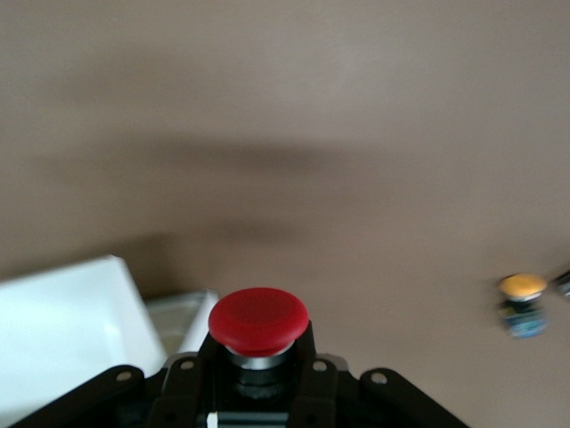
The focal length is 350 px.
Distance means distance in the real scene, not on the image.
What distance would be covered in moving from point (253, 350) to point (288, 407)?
26 millimetres

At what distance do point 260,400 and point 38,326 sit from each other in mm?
295

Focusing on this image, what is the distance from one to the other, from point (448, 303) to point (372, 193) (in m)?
0.195

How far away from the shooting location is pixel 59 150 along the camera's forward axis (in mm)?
426

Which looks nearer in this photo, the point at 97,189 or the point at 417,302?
the point at 97,189

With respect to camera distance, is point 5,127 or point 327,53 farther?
point 5,127

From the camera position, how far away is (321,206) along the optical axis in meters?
0.438

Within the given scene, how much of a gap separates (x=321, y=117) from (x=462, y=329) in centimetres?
35.8

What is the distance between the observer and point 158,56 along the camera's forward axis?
389 mm

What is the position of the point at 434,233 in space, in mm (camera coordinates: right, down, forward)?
(190, 23, 444)

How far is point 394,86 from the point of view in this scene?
0.392 m

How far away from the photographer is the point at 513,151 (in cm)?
41.0

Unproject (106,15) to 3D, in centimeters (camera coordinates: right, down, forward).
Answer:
(-20.0, -22.1, 37.8)

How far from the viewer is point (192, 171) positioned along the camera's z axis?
1.407 ft

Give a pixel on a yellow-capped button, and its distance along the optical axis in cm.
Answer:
(522, 294), 43.2 cm

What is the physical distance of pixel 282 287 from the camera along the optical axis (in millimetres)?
475

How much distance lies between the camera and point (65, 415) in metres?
0.094

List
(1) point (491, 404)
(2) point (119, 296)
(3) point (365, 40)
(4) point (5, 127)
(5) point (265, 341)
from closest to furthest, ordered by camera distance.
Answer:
(5) point (265, 341) → (2) point (119, 296) → (3) point (365, 40) → (4) point (5, 127) → (1) point (491, 404)
